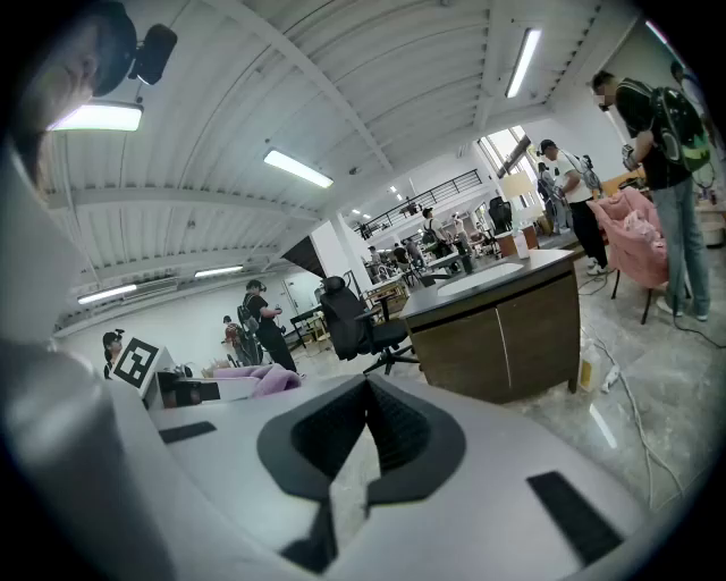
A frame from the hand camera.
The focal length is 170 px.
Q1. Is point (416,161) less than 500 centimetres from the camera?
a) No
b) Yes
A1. b

